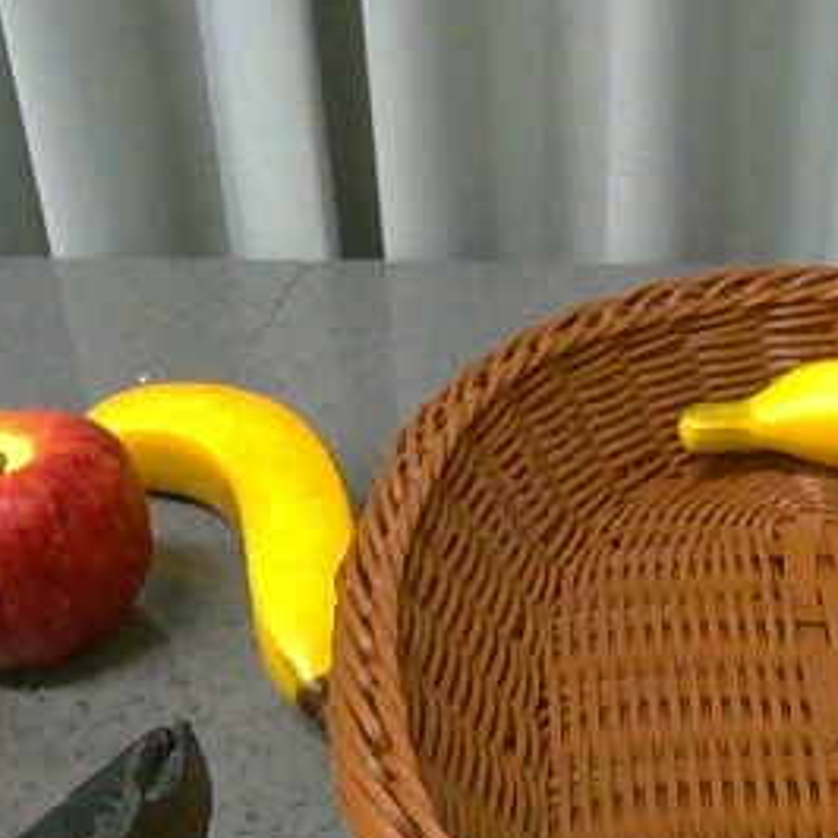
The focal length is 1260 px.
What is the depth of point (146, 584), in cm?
39.3
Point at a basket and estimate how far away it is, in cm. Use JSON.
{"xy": [688, 798], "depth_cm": 29.9}
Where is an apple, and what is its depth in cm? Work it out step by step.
Location: (11, 515)
Edges: (12, 411), (12, 666)
Apparent span = 666 - 411 = 255 px
True span: about 7.2 cm
Depth = focal length * true span / apparent span = 1260 * 7.2 / 255 = 35.6 cm
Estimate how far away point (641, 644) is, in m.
0.349
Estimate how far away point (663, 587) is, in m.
0.373
